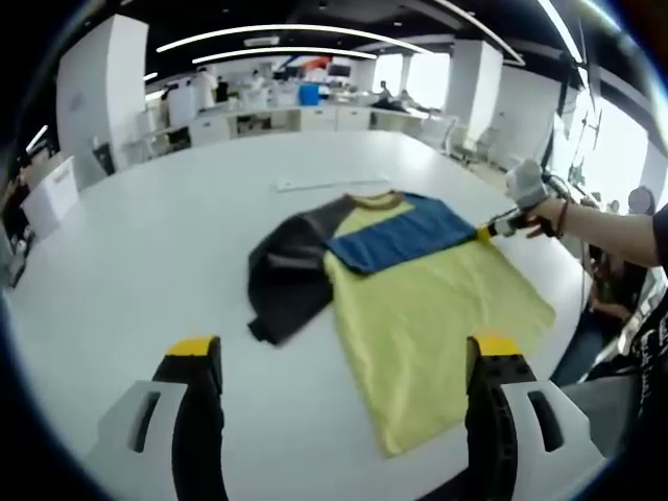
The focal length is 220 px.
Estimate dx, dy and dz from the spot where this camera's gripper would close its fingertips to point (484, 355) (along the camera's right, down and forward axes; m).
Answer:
(0.065, -0.002, -0.051)

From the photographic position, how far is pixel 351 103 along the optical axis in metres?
2.405

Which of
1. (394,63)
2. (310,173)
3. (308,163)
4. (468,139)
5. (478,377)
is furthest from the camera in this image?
(394,63)

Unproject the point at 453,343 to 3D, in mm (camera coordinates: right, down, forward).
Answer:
(134, 119, 225)

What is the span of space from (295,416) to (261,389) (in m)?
0.044

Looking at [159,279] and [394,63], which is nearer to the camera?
[159,279]

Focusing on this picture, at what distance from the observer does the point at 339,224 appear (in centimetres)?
38.5

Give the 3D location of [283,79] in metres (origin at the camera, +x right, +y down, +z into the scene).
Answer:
(-1.531, -4.293, 4.419)

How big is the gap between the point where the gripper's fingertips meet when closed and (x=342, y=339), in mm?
116

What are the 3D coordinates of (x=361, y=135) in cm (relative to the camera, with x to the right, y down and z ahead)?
(9.1, -52.2, 95.6)

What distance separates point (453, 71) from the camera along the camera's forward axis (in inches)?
121.14

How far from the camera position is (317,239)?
0.345 metres

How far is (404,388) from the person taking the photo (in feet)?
0.611

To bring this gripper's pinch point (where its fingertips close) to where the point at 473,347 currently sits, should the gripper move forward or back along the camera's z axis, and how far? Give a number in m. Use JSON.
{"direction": "back", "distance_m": 0.040}

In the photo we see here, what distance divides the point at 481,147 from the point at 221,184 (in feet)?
11.415

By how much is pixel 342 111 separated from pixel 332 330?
241.2cm

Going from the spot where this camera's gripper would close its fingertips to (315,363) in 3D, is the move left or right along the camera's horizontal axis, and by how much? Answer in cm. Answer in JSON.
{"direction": "left", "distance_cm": 2.5}

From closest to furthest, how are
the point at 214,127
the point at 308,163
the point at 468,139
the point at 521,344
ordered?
the point at 521,344 → the point at 308,163 → the point at 214,127 → the point at 468,139

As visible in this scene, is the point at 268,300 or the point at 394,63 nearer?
the point at 268,300

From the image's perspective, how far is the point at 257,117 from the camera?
11.977 feet

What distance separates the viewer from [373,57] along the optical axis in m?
4.930

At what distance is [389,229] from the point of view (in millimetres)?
383

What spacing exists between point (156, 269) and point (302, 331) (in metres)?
0.266

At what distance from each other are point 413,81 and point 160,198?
620.2 cm

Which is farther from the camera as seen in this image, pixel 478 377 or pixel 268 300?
pixel 268 300

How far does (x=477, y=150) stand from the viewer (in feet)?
8.821

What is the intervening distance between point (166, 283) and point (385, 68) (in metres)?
7.156
